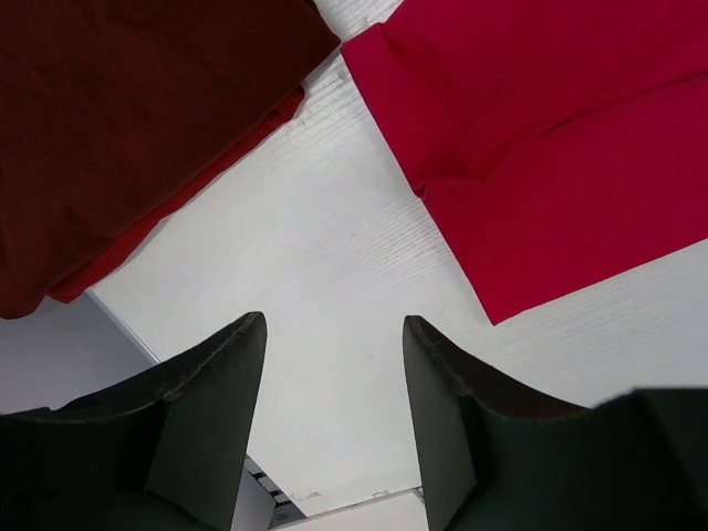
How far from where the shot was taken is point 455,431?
0.082 metres

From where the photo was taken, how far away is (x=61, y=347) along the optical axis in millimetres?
377

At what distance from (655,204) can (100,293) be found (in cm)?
41.7

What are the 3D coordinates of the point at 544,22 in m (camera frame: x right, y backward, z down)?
(0.103, -0.225, -0.131)

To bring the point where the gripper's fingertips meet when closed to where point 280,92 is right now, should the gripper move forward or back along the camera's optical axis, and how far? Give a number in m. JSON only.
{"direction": "forward", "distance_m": 0.087}

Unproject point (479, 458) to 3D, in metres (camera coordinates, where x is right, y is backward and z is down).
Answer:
(0.020, -0.068, 0.029)

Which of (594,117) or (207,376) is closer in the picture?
(207,376)

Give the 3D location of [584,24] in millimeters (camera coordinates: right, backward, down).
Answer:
(122, -223, -129)

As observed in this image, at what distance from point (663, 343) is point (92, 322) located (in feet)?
1.554

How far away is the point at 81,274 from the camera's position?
323mm

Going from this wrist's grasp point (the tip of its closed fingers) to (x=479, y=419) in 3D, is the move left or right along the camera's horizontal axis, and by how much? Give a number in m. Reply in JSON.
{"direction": "right", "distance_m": 0.026}

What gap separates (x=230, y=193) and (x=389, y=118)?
125mm

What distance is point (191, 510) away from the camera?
0.083 metres

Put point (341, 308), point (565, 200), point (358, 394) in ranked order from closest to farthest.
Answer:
1. point (565, 200)
2. point (341, 308)
3. point (358, 394)

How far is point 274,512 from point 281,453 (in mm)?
112

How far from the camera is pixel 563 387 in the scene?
0.327 m

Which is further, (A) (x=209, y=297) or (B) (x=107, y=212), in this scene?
(A) (x=209, y=297)

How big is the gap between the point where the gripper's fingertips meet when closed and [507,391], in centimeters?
7.7

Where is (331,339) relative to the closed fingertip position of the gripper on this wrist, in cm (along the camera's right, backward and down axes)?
(-1.0, -19.8, 3.7)

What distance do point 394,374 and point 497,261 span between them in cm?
12.7

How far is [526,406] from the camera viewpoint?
0.069 m

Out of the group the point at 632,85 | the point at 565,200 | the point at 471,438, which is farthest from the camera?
the point at 565,200

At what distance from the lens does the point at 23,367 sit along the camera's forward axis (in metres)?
0.346

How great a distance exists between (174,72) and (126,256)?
15.6cm

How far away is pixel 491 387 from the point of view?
82 millimetres

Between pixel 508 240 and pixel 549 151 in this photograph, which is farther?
pixel 508 240

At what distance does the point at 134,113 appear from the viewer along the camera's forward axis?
0.236 metres
